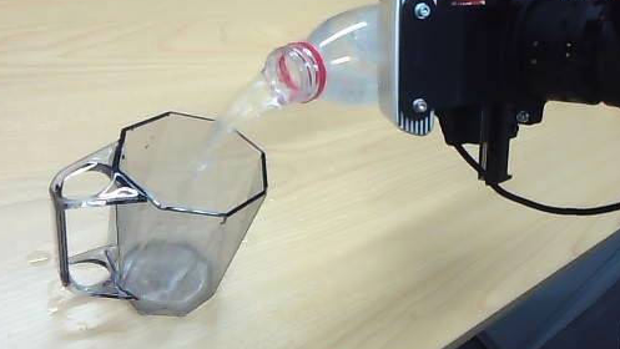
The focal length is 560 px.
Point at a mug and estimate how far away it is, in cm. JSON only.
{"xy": [185, 190], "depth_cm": 34.2}
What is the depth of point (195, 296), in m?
0.339
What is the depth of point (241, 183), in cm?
32.7
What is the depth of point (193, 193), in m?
0.344
